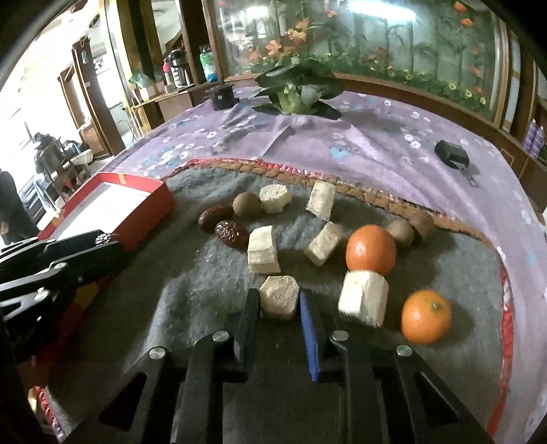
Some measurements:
### Is the pale cut fruit chunk located at (321, 247) narrow enough for the jaws at an opening of 3 centimeters?
yes

### Does the orange located at (371, 248) need moving right or left to be centred horizontally in the frame?
left

### Toward the pale cut fruit chunk located at (321, 247), how far does the orange located at (371, 248) need to go in each camera direction: left/right, up/down, forward/back?
left 2.7 centimeters, up 0.1 centimeters and forward 1.5 centimeters

